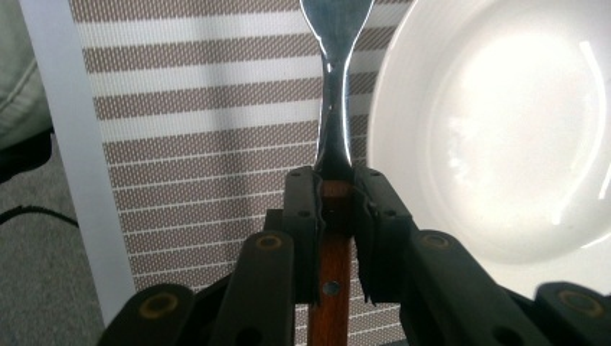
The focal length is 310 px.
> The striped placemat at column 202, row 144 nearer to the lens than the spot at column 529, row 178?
yes
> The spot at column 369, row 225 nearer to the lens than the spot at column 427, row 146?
yes
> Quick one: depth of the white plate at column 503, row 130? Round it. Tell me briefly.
Somewhere near 0.19 m.
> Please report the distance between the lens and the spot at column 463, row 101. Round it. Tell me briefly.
0.18 m or so.
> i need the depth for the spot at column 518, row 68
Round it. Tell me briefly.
Around 0.18 m.
